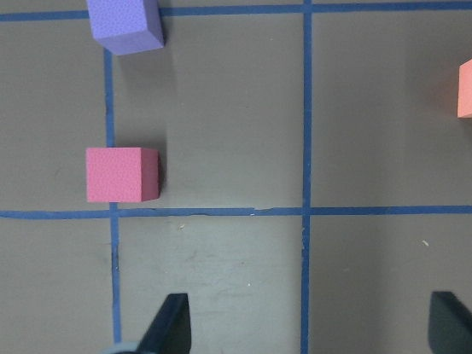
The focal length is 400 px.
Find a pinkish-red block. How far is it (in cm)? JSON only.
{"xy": [122, 175], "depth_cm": 43.7}
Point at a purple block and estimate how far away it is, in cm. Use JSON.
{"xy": [125, 23], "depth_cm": 41.2}
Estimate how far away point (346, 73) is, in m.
0.47
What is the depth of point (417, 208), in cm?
48.8
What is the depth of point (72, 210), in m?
0.50
